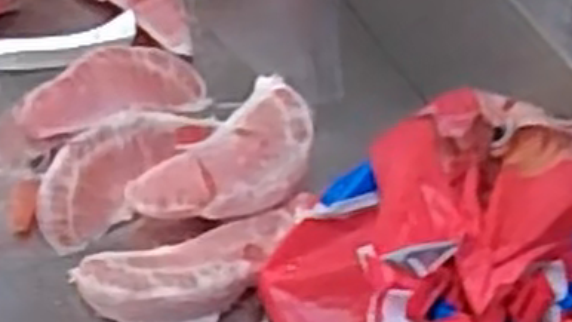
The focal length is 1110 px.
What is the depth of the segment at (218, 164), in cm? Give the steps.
Edge pixels: (140, 216), (295, 90)
Physical size ≈ 9.8 cm
Apparent size = √((295 - 140)² + (216 - 90)²) = 200 px
Depth = focal length · physical size / apparent size = 1110 · 9.8 / 200 = 54.4 cm
